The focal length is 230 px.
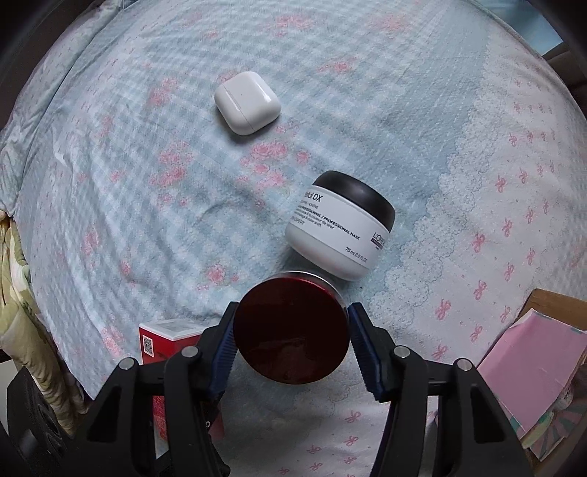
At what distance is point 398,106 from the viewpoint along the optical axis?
13.7 centimetres

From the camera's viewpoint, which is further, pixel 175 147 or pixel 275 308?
pixel 175 147

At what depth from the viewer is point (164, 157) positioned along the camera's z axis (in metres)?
0.17

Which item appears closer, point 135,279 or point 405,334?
point 405,334

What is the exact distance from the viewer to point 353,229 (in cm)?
10.5

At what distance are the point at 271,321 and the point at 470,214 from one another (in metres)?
0.16

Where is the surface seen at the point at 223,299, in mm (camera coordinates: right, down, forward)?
(-54, 38, 165)

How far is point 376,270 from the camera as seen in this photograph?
0.15 metres

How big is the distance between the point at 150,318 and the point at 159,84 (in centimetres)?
25.3

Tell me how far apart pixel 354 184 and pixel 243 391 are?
0.18m

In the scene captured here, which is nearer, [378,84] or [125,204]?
[378,84]

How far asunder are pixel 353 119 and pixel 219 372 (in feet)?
0.58

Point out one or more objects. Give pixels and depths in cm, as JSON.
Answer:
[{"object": "bed", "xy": [146, 206], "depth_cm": 17.2}, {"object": "earbud case", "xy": [248, 103], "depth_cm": 13.9}, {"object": "mask jar", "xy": [341, 227], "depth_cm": 10.5}]

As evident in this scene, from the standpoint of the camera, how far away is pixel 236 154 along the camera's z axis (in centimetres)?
15.9

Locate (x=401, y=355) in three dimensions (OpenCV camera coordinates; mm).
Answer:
(39, 38, 69)

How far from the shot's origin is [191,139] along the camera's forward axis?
16.4 centimetres

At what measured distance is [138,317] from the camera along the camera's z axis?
7.00 inches

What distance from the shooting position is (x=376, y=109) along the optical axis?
0.461 ft
